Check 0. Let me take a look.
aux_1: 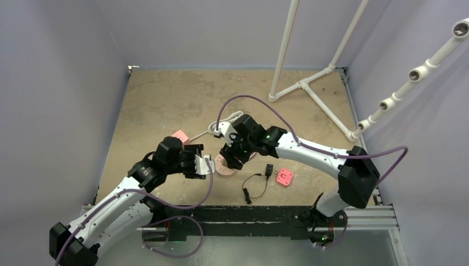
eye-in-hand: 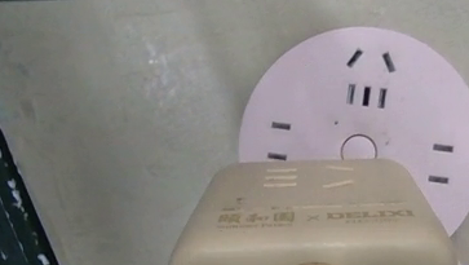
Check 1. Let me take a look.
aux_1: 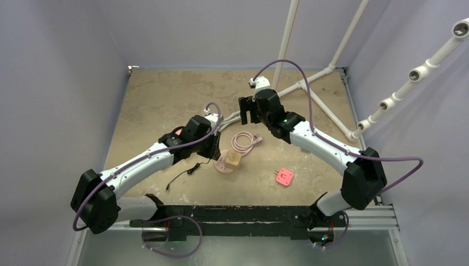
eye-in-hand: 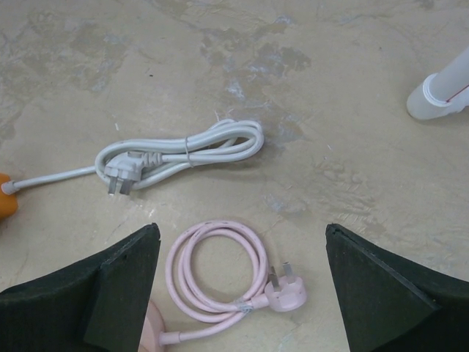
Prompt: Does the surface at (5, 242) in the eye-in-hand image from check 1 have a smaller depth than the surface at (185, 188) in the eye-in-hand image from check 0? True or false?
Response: False.

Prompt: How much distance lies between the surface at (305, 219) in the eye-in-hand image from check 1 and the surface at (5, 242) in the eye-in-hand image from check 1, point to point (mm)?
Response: 321 mm.

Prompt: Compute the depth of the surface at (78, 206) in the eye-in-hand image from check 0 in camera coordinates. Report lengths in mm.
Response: 291 mm.

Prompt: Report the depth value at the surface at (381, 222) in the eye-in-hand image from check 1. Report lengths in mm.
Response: 311 mm.

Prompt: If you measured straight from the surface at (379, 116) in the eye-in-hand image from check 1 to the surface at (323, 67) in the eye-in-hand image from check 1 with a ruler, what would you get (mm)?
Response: 82 mm.

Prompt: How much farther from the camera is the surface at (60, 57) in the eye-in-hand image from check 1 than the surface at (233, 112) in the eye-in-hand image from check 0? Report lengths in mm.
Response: 119 mm.

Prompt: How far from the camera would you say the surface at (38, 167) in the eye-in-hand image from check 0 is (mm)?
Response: 297 mm.

